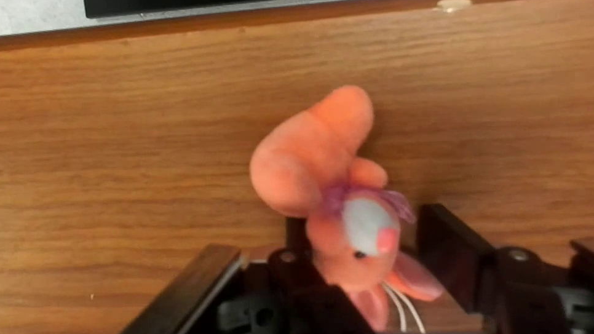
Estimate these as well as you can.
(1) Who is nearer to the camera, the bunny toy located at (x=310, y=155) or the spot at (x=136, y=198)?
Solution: the bunny toy located at (x=310, y=155)
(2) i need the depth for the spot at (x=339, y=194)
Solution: about 15.1 cm
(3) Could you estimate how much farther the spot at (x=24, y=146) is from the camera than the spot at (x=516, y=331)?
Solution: about 9.9 cm
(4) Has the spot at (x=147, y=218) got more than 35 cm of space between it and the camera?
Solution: no
